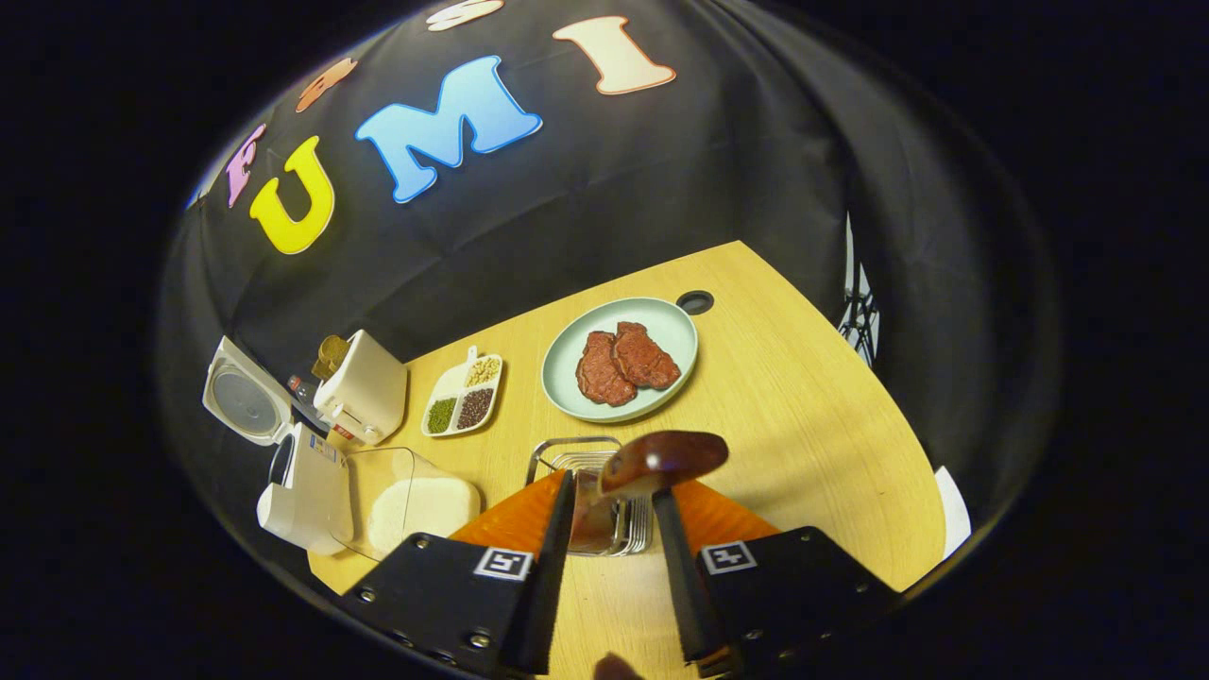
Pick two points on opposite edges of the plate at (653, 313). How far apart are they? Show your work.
Real span ≈ 19.9 cm
Edges: (545, 391), (696, 330)
Span in the image = √((696 - 545)² + (391 - 330)²) = 163 px
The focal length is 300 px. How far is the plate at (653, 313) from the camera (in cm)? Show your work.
Depth = focal length × real span / span in the image = 300 × 19.9 / 163 = 36.6 cm
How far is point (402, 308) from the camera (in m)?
0.604
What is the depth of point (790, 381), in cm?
26.4
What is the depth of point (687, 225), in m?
0.542
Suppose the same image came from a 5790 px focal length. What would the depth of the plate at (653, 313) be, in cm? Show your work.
Depth = focal length × real span / span in the image = 5790 × 19.9 / 163 = 706.9 cm
